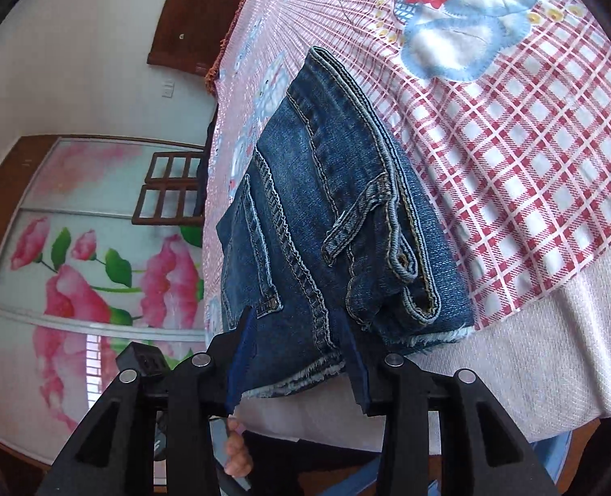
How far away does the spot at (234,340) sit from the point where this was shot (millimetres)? About 90 mm
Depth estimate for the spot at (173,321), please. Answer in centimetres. About 129.5 cm
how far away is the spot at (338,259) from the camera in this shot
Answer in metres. About 0.118 m
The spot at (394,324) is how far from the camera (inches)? About 3.5 in
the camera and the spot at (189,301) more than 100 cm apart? Yes
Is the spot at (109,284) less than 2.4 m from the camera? Yes
